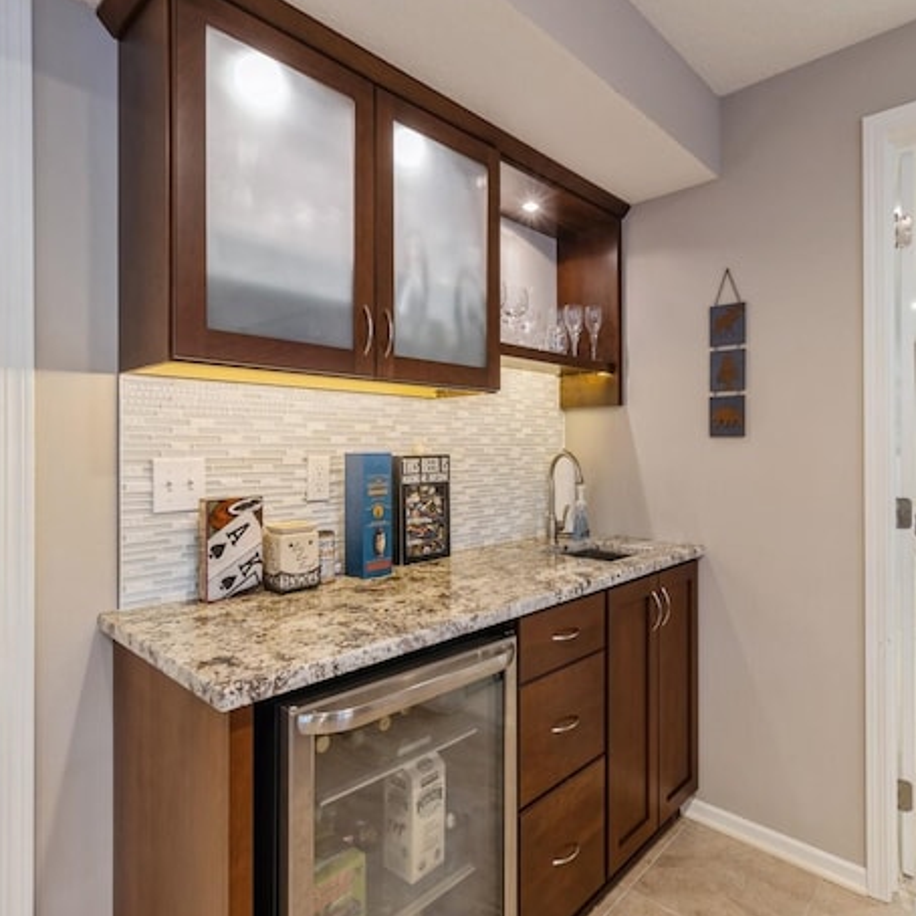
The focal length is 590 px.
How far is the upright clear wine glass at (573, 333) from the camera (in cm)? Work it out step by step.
Edge pixels: (573, 305), (573, 356)
True size: about 20.0 cm
Size in pixels = 356 - 305 = 51 px
Distance = focal length * true size / size in pixels = 590 * 20.0 / 51 = 231.4 cm
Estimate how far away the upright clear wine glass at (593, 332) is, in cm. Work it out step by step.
Edge pixels: (592, 305), (596, 360)
True size: about 22.1 cm
Size in pixels = sqrt((596 - 592)^2 + (360 - 305)^2) = 55 px
Distance = focal length * true size / size in pixels = 590 * 22.1 / 55 = 237.1 cm
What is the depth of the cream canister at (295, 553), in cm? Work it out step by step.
Edge pixels: (292, 521), (292, 591)
True size: about 17.3 cm
Size in pixels = 591 - 521 = 70 px
Distance = focal length * true size / size in pixels = 590 * 17.3 / 70 = 145.8 cm
